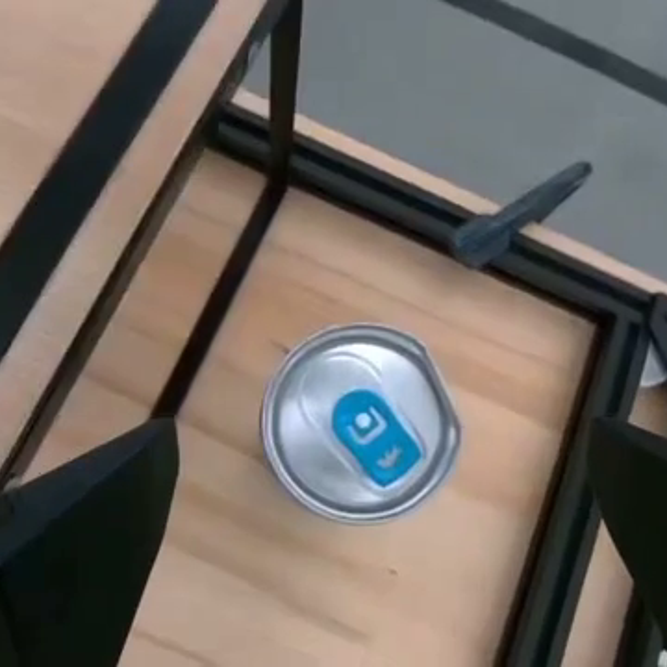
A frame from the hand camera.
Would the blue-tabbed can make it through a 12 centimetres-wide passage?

yep

